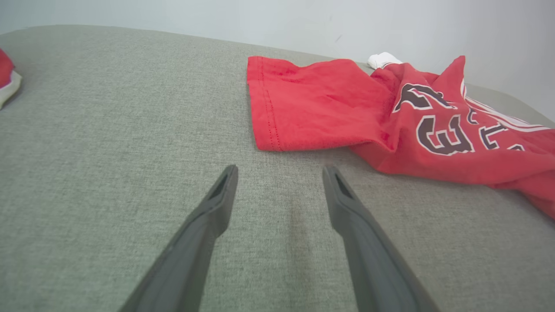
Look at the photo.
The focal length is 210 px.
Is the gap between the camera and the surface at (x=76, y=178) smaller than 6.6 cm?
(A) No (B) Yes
(A) No
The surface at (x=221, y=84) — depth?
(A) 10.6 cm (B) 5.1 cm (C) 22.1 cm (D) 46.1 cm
(C) 22.1 cm
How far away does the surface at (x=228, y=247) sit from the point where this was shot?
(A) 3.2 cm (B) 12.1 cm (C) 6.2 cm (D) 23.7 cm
(B) 12.1 cm
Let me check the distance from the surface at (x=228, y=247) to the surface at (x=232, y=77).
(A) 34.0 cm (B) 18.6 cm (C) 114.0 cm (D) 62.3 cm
(B) 18.6 cm
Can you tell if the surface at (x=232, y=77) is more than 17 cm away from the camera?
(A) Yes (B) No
(A) Yes
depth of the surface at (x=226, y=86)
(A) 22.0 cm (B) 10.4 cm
(A) 22.0 cm
